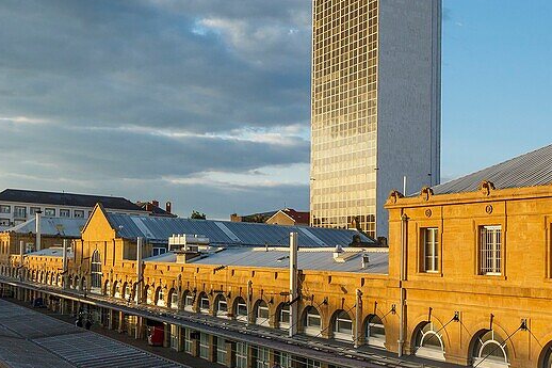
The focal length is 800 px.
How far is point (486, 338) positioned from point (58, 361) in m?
26.5

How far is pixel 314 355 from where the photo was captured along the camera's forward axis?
108ft

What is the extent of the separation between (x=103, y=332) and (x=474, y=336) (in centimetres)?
4470

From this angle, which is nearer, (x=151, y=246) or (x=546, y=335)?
(x=546, y=335)

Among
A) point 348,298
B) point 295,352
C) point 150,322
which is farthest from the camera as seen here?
point 150,322

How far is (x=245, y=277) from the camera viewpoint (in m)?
50.7

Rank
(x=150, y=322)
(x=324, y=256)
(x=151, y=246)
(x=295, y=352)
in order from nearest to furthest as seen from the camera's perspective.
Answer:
(x=295, y=352), (x=324, y=256), (x=150, y=322), (x=151, y=246)

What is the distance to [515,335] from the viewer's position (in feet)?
97.4

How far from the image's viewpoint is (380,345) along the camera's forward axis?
37888mm

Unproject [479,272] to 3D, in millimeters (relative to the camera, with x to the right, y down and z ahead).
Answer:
(8120, 3539, 31876)

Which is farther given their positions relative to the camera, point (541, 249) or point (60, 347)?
point (60, 347)

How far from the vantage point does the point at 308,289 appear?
4357cm

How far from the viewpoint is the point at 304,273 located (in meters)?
44.1

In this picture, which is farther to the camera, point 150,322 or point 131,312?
point 150,322

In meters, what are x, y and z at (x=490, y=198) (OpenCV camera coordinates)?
(8.45, 0.60, 31.25)

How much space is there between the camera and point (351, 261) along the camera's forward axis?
4526 centimetres

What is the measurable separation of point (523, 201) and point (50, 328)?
47.3 metres

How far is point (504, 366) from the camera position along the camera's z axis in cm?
3043

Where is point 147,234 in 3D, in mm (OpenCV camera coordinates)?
(-12485, 4887, 79857)

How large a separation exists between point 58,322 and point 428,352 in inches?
1739

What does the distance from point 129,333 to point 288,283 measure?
27390mm

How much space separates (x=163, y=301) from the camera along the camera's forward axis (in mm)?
64022

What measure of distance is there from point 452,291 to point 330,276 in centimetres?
971
